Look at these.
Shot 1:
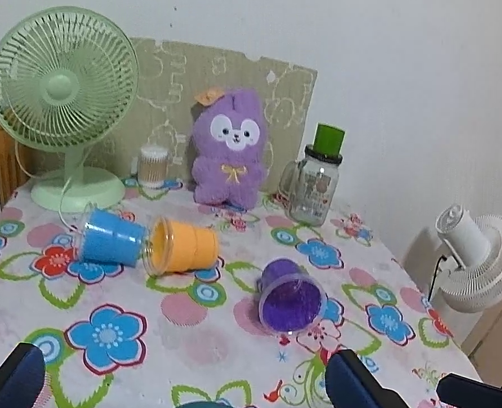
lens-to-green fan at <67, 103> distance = 406 mm
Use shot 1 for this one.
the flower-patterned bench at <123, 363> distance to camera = 290 mm
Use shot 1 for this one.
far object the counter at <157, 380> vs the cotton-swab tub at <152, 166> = The cotton-swab tub
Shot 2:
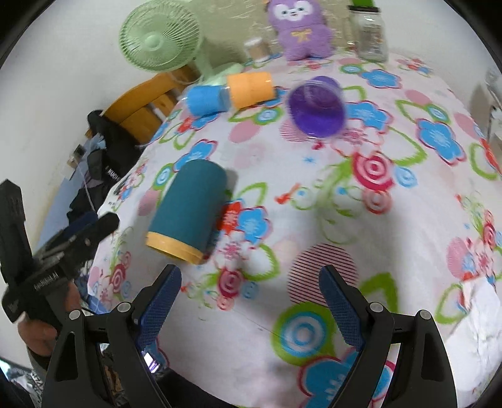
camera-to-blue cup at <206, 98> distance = 308 mm
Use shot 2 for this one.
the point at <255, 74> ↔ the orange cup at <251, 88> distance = 28 mm
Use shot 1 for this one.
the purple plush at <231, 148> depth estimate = 619 mm
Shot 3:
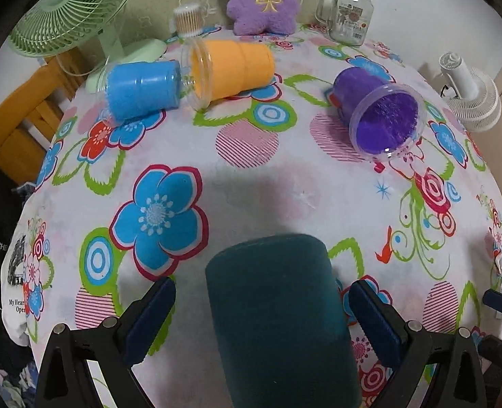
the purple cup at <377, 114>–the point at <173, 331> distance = 269 mm
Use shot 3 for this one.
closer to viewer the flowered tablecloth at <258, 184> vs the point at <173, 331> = The point at <173, 331>
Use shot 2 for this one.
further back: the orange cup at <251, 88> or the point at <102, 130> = The point at <102, 130>
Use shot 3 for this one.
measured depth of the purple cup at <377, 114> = 179 mm
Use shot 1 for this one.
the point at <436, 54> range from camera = 733 mm
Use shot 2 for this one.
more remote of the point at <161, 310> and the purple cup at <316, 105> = The purple cup at <316, 105>
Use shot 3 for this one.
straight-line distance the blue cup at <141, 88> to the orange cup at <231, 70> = 88 mm
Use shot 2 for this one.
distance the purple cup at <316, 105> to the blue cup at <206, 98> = 200 mm
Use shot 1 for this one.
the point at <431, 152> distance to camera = 848 mm
